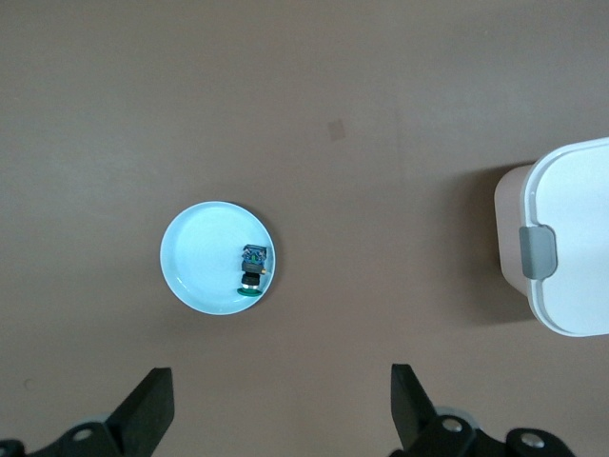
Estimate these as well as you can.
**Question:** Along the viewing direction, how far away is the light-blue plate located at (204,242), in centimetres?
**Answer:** 60.0cm

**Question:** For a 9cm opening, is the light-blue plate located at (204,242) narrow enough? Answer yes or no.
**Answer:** no

